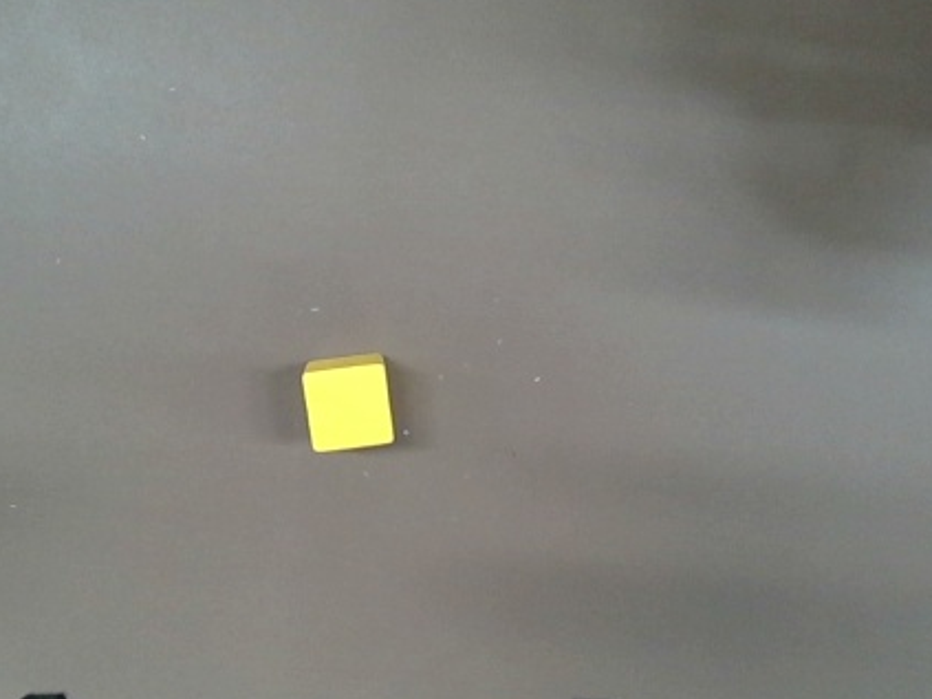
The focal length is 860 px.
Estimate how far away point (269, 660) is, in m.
0.602
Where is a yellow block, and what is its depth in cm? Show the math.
Position in the image: (347, 386)
Endpoints: (341, 357), (353, 449)
Apparent size = √((353 − 341)² + (449 − 357)²) = 93 px
Real size ≈ 5.6 cm
Depth = focal length × real size / apparent size = 860 × 5.6 / 93 = 51.8 cm
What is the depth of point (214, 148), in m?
0.526
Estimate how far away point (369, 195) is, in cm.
53.2
